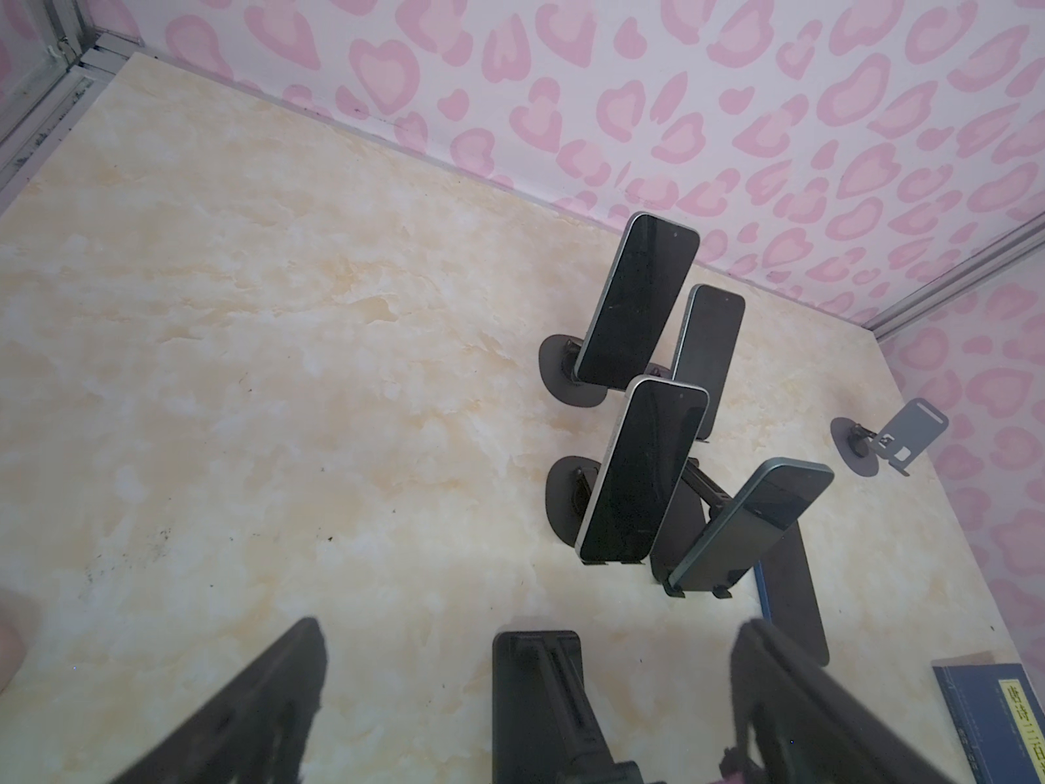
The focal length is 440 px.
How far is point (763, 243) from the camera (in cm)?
68.0
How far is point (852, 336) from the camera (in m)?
0.77
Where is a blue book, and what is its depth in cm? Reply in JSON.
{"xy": [996, 713], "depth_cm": 47.8}
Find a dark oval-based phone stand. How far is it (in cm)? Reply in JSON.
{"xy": [560, 348], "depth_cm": 47.8}
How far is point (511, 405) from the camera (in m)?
0.42
